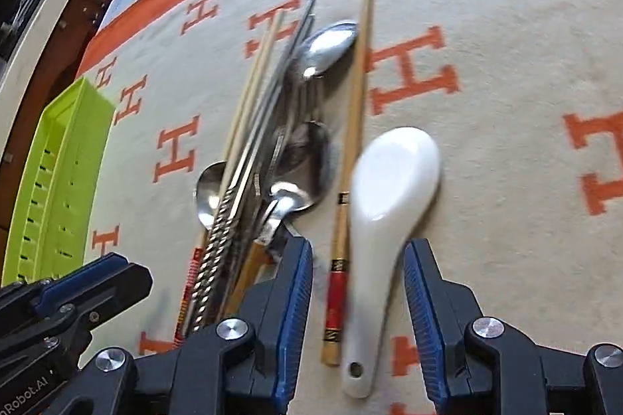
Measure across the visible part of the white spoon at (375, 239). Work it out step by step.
Real span ≈ 10.0 cm
Opposite edges: (342, 344), (412, 127)
Span in pixels = √((412 − 342)² + (344 − 127)²) = 228 px
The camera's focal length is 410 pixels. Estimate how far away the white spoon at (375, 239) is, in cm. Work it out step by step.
Distance = focal length × real span / span in pixels = 410 × 10.0 / 228 = 18.0 cm
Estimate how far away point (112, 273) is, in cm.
16.5
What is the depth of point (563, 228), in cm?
14.0
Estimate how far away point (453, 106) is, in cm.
18.4
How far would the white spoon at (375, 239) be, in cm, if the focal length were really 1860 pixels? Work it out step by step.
Distance = focal length × real span / span in pixels = 1860 × 10.0 / 228 = 81.6 cm
